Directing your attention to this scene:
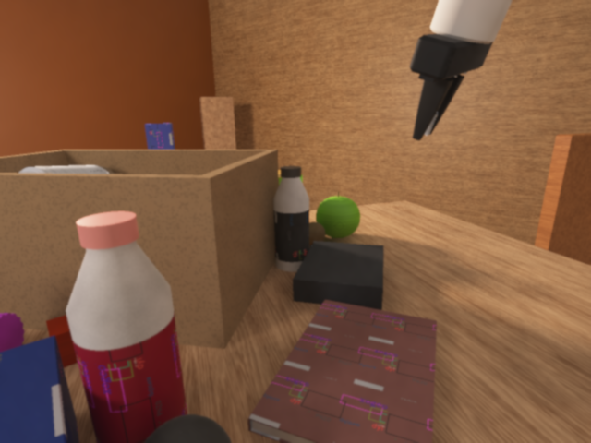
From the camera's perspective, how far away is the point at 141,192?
0.307m

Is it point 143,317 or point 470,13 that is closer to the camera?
point 143,317

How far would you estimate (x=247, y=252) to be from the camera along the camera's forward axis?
0.401m

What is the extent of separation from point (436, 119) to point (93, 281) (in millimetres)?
445

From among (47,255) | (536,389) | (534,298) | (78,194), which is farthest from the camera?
(534,298)

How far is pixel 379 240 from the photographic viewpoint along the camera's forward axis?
630 mm

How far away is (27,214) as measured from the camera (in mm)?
335

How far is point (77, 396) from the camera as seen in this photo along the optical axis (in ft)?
0.937

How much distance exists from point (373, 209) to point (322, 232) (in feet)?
0.927

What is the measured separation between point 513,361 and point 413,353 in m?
0.095

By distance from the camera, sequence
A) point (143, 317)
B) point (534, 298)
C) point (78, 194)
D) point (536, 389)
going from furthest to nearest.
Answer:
1. point (534, 298)
2. point (78, 194)
3. point (536, 389)
4. point (143, 317)

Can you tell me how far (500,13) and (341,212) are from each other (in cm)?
34.3

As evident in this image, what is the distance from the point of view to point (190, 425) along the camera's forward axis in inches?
7.53

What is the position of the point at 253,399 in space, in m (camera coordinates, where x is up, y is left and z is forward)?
(-0.144, 0.034, 0.280)

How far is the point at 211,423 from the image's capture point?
0.655 ft

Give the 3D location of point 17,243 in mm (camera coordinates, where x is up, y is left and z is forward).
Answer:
(-22, 280, 348)

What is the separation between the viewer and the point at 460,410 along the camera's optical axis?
0.873ft

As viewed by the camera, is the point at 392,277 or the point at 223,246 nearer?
the point at 223,246

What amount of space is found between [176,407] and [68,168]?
409 mm

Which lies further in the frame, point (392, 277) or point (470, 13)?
point (392, 277)

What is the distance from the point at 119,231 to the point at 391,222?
62.0 cm

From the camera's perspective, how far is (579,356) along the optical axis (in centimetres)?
32.2

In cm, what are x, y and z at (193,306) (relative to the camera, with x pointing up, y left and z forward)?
(-8.2, 9.8, 33.3)
